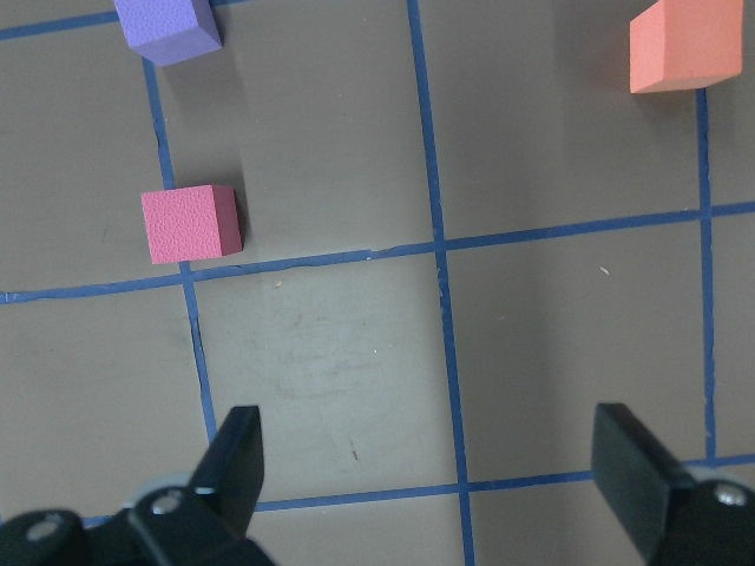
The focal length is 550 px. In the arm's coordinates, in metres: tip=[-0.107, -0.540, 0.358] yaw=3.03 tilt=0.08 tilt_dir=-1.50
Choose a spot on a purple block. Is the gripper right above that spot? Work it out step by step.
Purple block: at (169, 32)
Spot straight below the gripper: (414, 272)
Gap right in the image ≈ -0.188 m
Gap up in the image ≈ 0.198 m
Image right, in the arm's axes = (cos(yaw), sin(yaw)) = (cos(3.03), sin(3.03)) = (-0.994, 0.111)
Image up, in the arm's axes = (-sin(yaw), cos(yaw)) = (-0.111, -0.994)
Move = gap right · image right + gap up · image up = -0.188 · (-0.994, 0.111) + 0.198 · (-0.111, -0.994) = (0.165, -0.218) m
New position = tip + move = (-0.107, -0.540) + (0.165, -0.218) = (0.058, -0.758) m
Distance to move = √(0.165² + (-0.218)²) = 0.273 m
Lined up (within 0.02 m)? 0.273 ≥ 0.02, so no
